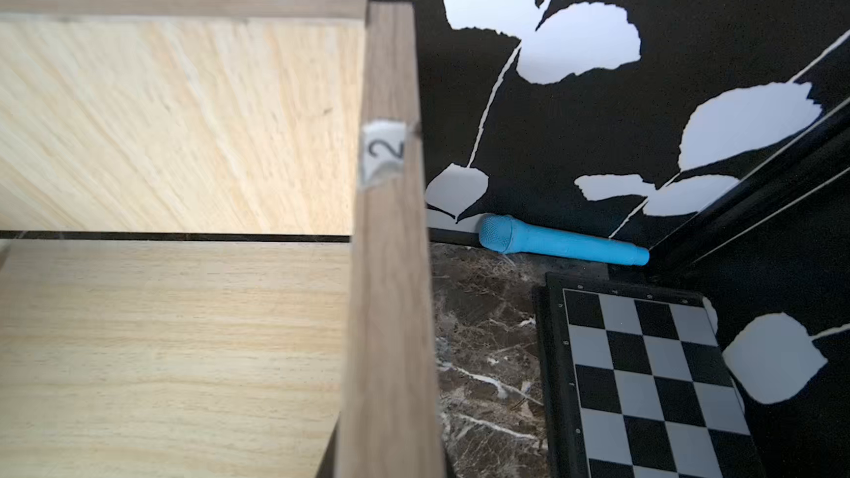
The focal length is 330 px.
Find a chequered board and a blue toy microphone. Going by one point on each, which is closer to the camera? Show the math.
Chequered board: at (668, 460), depth ≈ 30.7 cm
Blue toy microphone: at (507, 235), depth ≈ 43.3 cm
Comparison: 30.7 < 43.3
Closer to the camera: chequered board
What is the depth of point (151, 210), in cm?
15.3
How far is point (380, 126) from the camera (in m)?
0.074
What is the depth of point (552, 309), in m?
0.377
